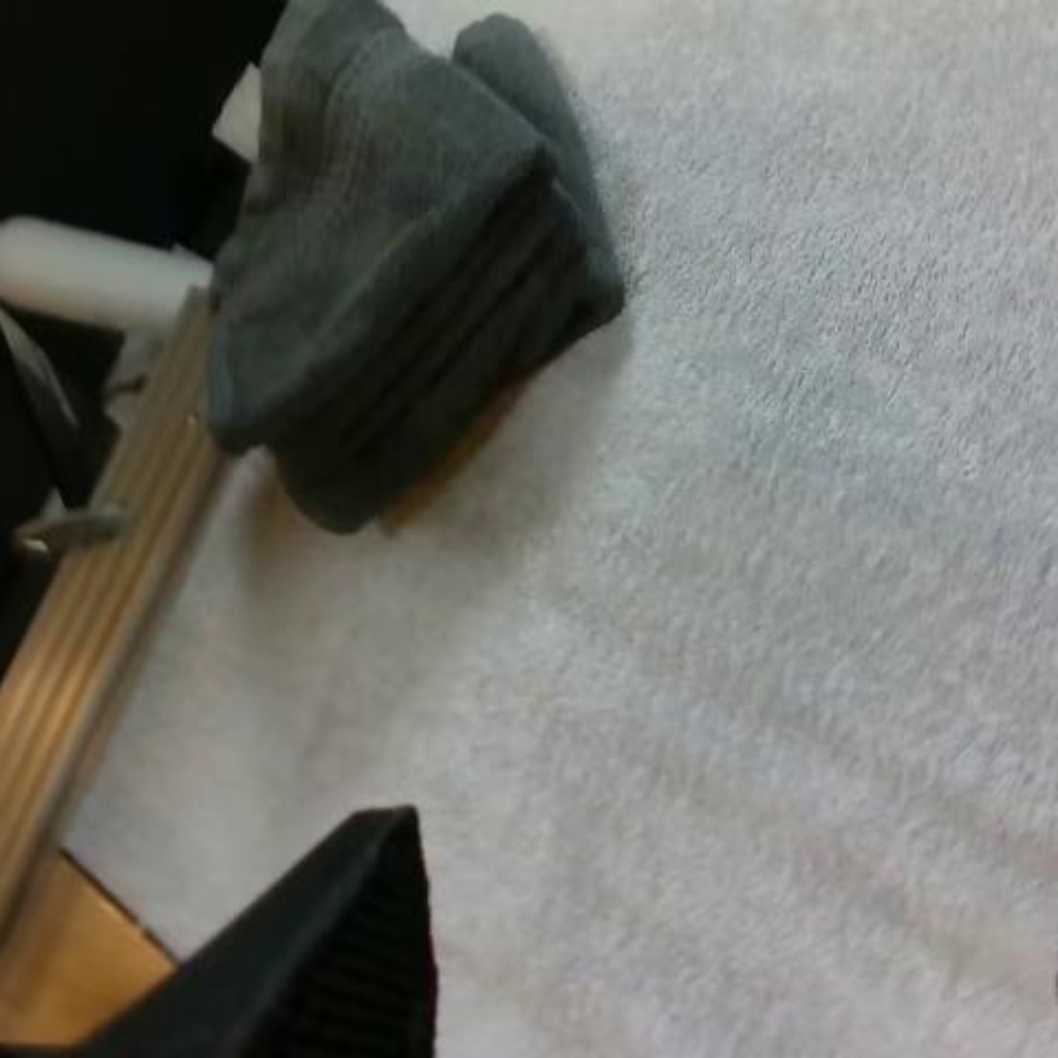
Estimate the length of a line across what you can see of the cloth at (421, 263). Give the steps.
Real size ≈ 16.6 cm
Opposite edges: (391, 498), (448, 61)
Apparent size = sqrt((448 - 391)^2 + (498 - 61)^2) = 441 px
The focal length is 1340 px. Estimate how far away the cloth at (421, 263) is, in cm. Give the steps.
Depth = focal length * real size / apparent size = 1340 * 16.6 / 441 = 50.4 cm
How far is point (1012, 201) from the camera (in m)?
0.391
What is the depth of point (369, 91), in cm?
47.9
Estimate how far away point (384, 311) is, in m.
0.469
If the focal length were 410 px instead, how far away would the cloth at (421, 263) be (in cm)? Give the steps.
Depth = focal length * real size / apparent size = 410 * 16.6 / 441 = 15.4 cm
